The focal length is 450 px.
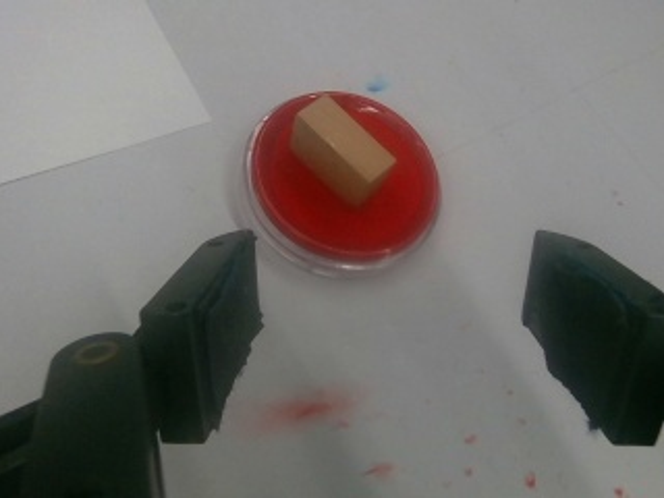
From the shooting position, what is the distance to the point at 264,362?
158 millimetres

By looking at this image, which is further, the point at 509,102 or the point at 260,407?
the point at 509,102

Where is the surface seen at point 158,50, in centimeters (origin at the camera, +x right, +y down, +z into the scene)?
(-7.4, -8.5, 19.5)

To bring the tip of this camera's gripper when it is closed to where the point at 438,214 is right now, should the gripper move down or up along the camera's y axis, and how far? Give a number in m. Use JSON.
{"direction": "up", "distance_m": 0.022}

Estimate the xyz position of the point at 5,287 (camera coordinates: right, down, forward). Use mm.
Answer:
(-104, 12, 149)

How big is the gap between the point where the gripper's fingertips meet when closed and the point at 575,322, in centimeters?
4.4

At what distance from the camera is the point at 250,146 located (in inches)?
6.83

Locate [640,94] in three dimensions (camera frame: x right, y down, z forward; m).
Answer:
(0.190, -0.095, 0.266)

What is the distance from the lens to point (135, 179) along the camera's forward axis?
0.17m

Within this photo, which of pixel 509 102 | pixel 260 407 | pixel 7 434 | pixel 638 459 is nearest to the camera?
pixel 7 434

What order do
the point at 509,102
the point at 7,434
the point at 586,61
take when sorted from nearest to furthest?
the point at 7,434 < the point at 509,102 < the point at 586,61

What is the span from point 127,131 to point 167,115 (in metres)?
0.02

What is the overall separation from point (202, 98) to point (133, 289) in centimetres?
8.5

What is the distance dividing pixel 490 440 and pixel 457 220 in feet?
0.30

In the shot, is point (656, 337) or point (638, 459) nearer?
point (656, 337)

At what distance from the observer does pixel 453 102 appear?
225mm

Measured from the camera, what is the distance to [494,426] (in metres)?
0.17

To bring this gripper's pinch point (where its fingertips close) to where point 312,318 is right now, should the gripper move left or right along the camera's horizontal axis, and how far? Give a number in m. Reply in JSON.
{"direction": "left", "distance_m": 0.022}

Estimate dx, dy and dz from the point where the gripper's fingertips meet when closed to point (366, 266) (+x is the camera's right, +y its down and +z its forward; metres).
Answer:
(-0.002, 0.000, 0.054)

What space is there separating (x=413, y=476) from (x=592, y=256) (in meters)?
0.11

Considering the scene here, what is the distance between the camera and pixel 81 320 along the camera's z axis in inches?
5.91

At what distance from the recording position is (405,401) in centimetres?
16.3

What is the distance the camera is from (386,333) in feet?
0.56

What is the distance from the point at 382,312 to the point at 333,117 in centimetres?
7.5

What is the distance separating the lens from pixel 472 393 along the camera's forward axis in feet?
0.56

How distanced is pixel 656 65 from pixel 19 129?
353 mm
